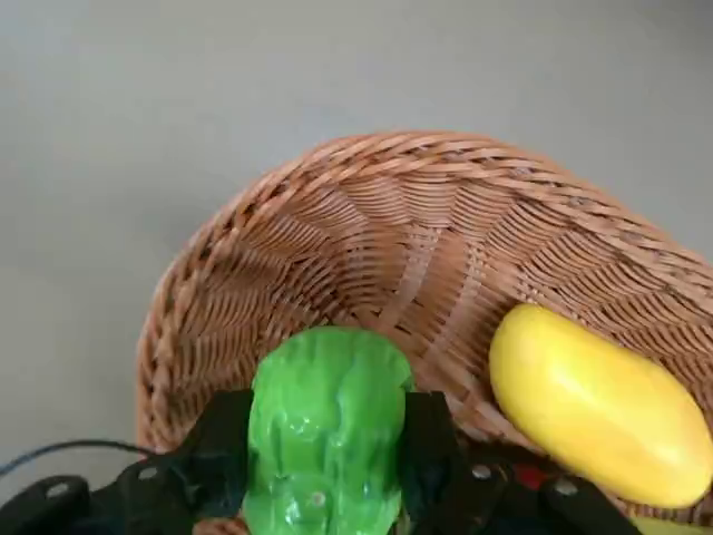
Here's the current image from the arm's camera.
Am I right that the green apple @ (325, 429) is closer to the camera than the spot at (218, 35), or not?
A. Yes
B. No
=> A. Yes
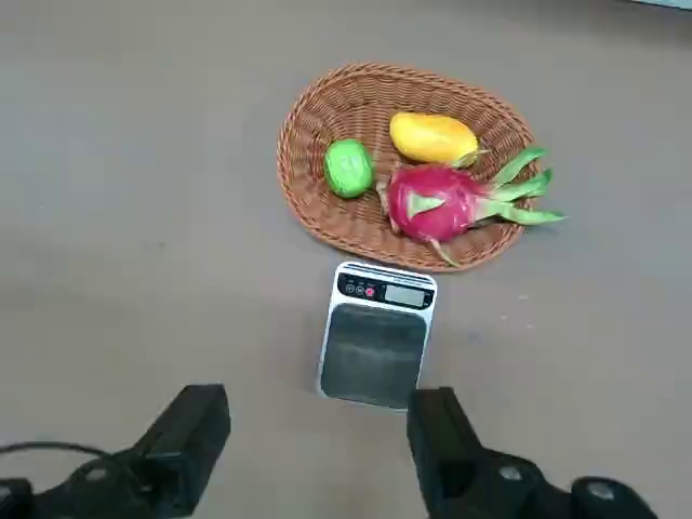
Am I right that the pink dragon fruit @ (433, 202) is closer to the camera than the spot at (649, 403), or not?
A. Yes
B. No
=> A. Yes
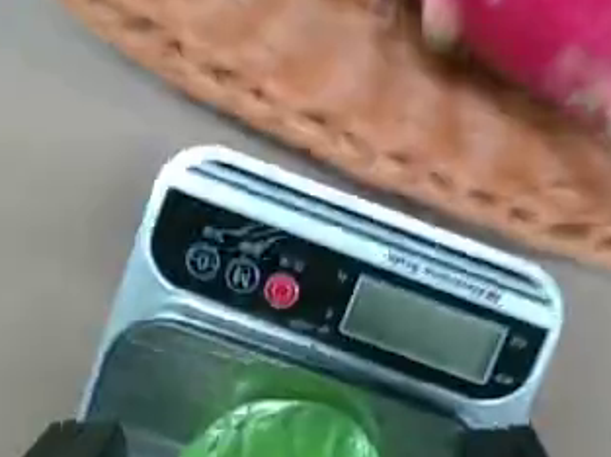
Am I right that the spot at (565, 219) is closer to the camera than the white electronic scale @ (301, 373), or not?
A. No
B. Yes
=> B. Yes
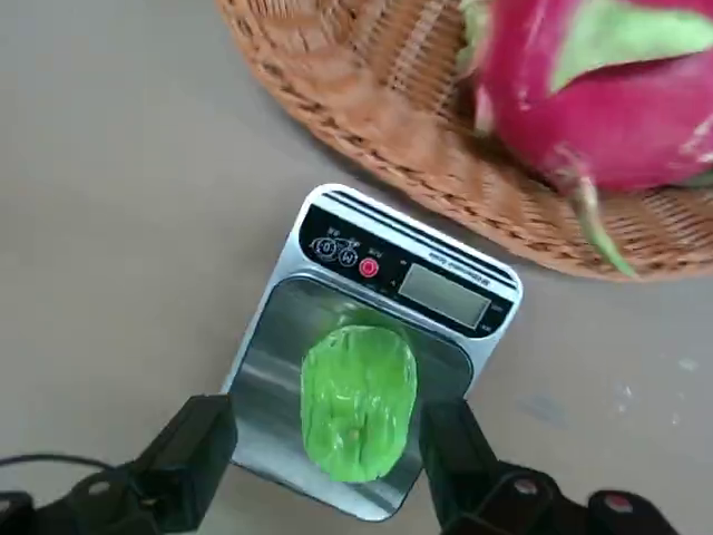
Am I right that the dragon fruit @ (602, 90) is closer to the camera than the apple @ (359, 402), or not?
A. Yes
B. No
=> A. Yes
